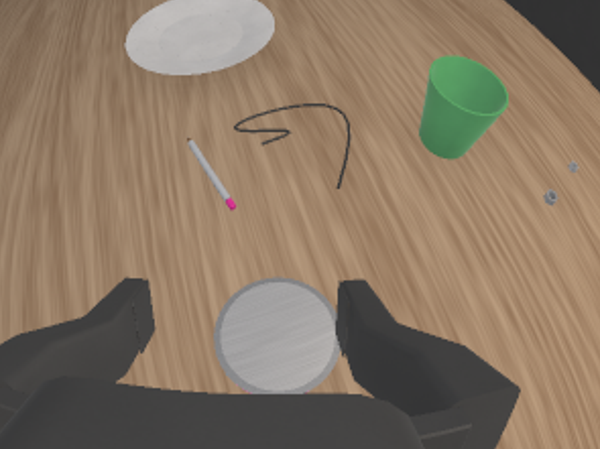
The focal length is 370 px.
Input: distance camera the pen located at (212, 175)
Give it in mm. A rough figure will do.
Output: Estimated at 359 millimetres.
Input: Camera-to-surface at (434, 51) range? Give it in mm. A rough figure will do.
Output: Estimated at 487 millimetres.
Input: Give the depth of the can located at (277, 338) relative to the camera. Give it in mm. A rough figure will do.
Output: The depth is 183 millimetres.
